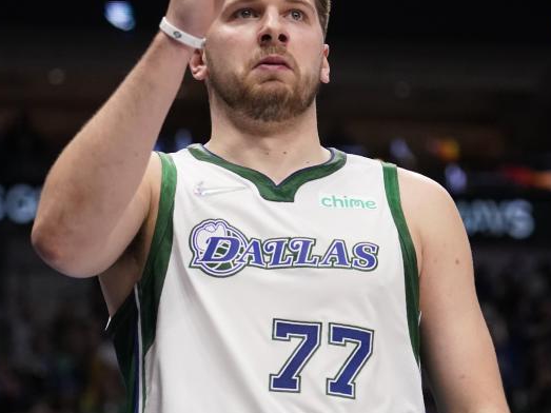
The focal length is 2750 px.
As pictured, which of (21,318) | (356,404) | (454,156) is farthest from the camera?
(454,156)

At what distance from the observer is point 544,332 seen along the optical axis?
111ft

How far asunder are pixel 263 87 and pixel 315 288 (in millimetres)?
536

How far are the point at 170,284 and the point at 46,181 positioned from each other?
49 cm

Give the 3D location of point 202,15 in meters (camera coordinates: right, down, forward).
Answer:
(-0.13, -0.35, 4.99)

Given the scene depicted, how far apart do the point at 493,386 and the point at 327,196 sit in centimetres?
55

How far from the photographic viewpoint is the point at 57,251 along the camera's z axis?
5.05 metres

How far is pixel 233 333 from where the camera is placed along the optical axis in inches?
211

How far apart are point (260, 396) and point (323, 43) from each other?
3.46 ft

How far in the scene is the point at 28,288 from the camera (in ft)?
123

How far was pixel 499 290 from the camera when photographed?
36938mm

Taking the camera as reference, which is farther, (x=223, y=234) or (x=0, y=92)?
(x=0, y=92)

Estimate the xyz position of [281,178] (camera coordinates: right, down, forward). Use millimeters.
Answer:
(14, -60, 5910)

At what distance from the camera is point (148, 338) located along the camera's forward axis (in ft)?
18.2

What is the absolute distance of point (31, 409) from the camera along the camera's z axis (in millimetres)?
27079

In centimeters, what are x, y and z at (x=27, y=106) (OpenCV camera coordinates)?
(-480, -193, 5345)

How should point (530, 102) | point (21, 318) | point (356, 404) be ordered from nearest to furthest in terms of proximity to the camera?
point (356, 404), point (21, 318), point (530, 102)

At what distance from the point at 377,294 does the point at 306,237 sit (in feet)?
0.67

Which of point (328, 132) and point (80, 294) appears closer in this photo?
point (80, 294)

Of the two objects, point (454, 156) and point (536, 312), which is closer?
point (536, 312)

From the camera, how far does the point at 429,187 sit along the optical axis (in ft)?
20.1

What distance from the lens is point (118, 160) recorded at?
4.96 m

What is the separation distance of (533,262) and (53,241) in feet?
116
